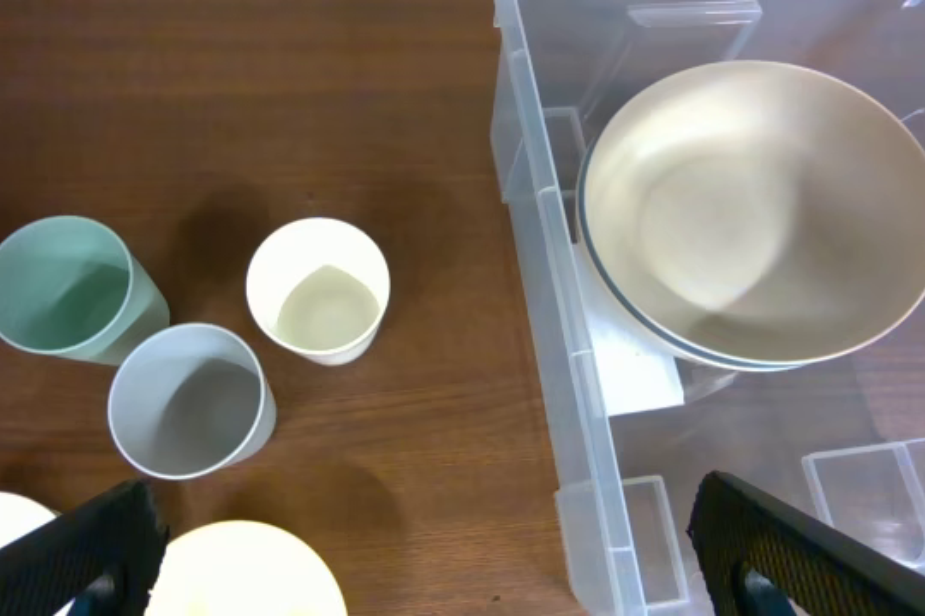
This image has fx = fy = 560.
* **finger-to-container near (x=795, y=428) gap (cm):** 38.0
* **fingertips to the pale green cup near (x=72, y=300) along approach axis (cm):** 24.4
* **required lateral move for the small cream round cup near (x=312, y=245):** left
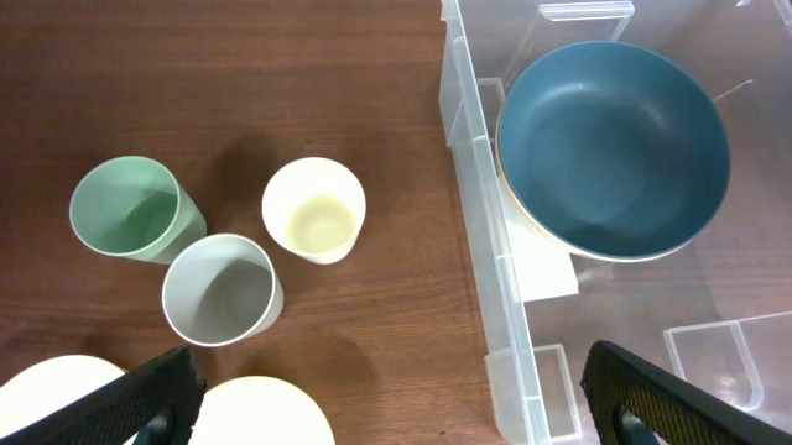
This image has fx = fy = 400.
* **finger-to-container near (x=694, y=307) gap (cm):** 40.7
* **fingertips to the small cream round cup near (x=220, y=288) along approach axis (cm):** 21.4
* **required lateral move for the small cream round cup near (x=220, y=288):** left
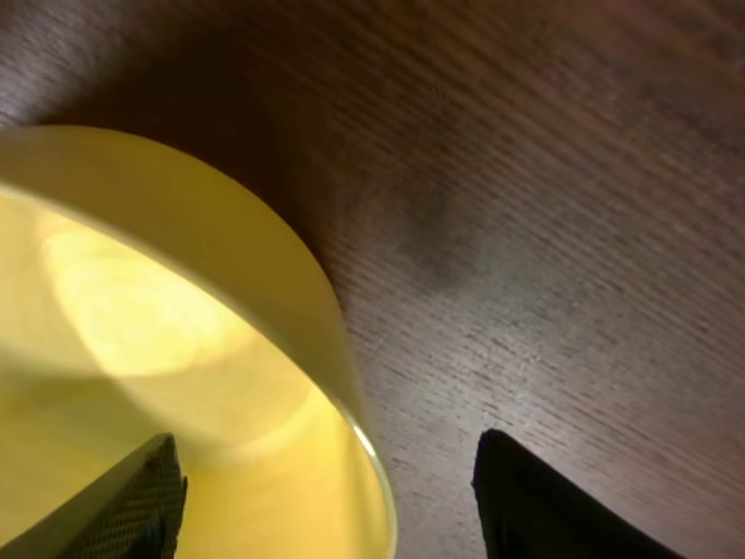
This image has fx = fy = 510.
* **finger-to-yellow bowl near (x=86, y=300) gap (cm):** 6.6
